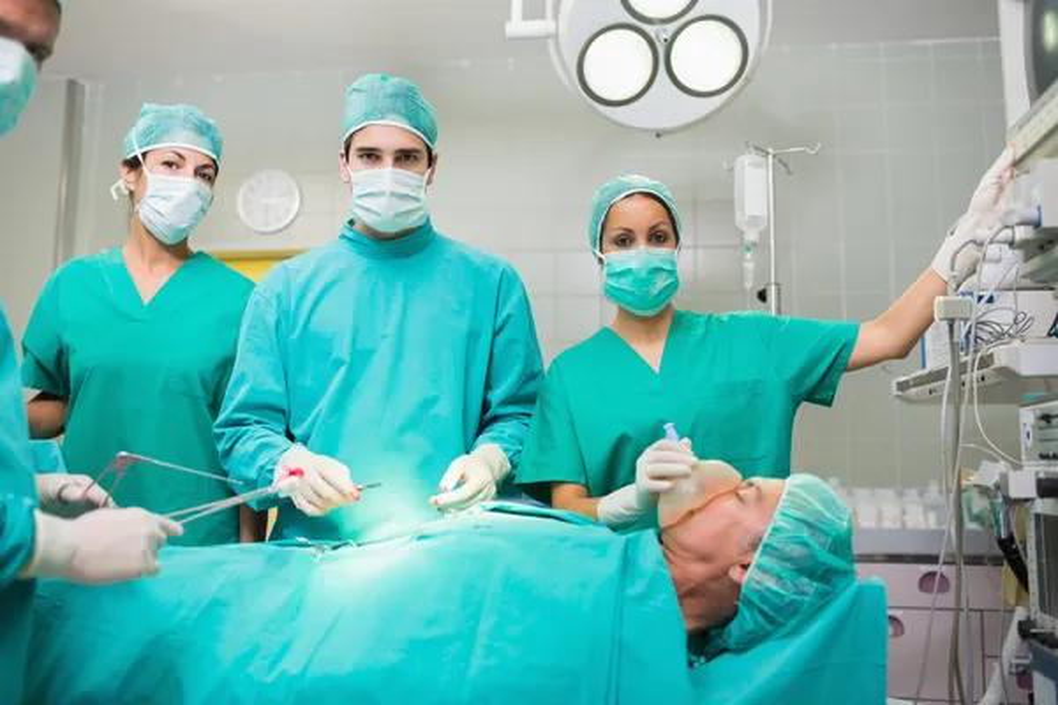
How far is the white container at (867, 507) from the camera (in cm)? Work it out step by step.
Edges: (864, 487), (867, 528)
Real size: about 11.7 cm
Size in pixels = sqrt((867 - 864)^2 + (528 - 487)^2) = 41 px
Focal length: about 940 px
Distance = focal length * real size / size in pixels = 940 * 11.7 / 41 = 268.2 cm
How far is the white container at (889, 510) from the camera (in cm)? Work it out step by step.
Edges: (887, 488), (892, 528)
Real size: about 11.7 cm
Size in pixels = sqrt((892 - 887)^2 + (528 - 488)^2) = 40 px
Distance = focal length * real size / size in pixels = 940 * 11.7 / 40 = 274.9 cm
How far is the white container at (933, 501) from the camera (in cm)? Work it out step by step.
Edges: (933, 479), (937, 528)
Real size: about 14.6 cm
Size in pixels = sqrt((937 - 933)^2 + (528 - 479)^2) = 49 px
Distance = focal length * real size / size in pixels = 940 * 14.6 / 49 = 280.1 cm
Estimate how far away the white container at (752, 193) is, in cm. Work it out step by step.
Edges: (750, 153), (751, 244)
Real size: about 29.6 cm
Size in pixels = sqrt((751 - 750)^2 + (244 - 153)^2) = 91 px
Distance = focal length * real size / size in pixels = 940 * 29.6 / 91 = 305.8 cm
